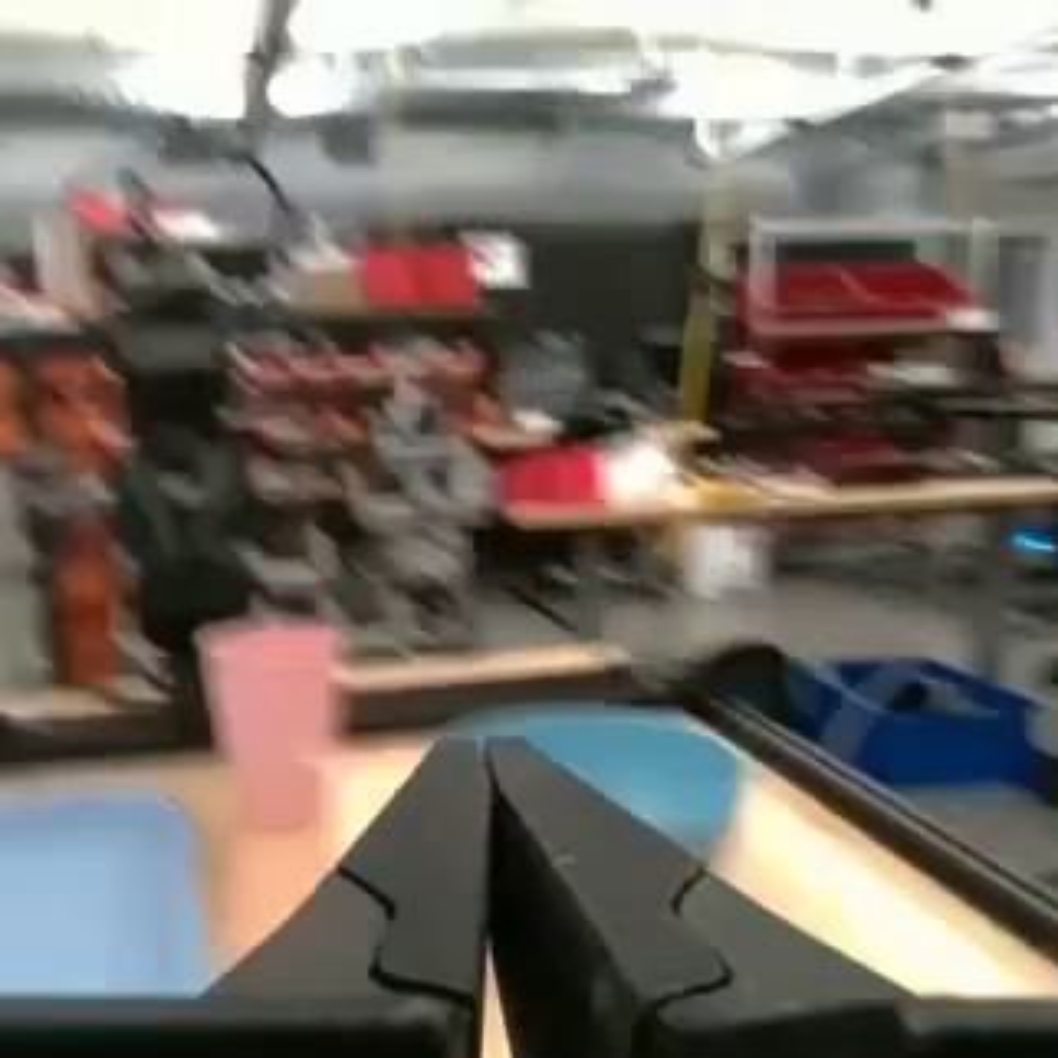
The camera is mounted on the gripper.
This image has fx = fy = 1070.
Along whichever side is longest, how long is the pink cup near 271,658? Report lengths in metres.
0.120 metres.
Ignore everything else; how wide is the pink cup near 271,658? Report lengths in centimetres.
7.0 centimetres.
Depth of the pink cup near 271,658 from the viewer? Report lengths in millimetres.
639 millimetres.
